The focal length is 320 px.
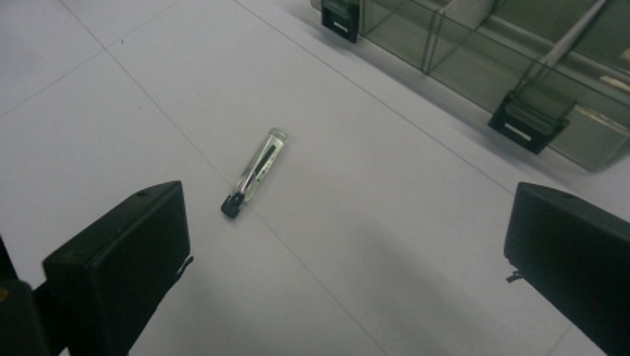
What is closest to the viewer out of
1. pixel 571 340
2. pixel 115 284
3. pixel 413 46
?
pixel 115 284

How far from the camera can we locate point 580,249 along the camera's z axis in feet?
0.231

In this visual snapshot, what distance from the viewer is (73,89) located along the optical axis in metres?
0.215

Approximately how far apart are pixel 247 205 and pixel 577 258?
5.18 inches

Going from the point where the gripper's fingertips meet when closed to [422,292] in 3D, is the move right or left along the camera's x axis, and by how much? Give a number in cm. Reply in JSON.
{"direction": "right", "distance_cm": 3.7}

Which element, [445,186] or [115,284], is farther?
[445,186]

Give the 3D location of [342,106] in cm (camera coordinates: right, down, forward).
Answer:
(1.6, -4.1, 18.4)

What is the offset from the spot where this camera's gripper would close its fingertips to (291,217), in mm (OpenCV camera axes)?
(-20, 13, 47)

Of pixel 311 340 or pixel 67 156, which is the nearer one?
pixel 311 340

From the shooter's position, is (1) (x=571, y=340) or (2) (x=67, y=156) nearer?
(1) (x=571, y=340)

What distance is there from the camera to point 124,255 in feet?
0.209

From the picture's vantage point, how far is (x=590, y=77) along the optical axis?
17.2 centimetres

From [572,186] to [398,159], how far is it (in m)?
0.080

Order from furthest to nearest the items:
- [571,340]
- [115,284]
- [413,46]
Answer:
[413,46]
[571,340]
[115,284]

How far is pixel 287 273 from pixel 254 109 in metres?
0.097

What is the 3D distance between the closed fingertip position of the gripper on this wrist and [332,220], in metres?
0.046

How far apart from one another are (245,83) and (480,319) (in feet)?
0.572

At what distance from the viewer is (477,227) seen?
14.7 centimetres

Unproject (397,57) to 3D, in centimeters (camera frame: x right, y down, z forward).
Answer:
(4.9, -7.2, 19.2)

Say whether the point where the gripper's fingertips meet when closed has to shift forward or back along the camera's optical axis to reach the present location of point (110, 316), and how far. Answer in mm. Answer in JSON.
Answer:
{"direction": "back", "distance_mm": 53}

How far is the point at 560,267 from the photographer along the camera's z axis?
7.6cm

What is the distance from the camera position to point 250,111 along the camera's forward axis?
190 mm

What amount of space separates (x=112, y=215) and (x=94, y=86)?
0.621 feet

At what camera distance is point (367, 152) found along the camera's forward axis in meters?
0.170

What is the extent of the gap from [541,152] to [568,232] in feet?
0.339

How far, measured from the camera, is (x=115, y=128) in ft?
0.645

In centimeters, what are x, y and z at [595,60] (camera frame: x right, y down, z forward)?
(15.2, -6.4, 17.4)
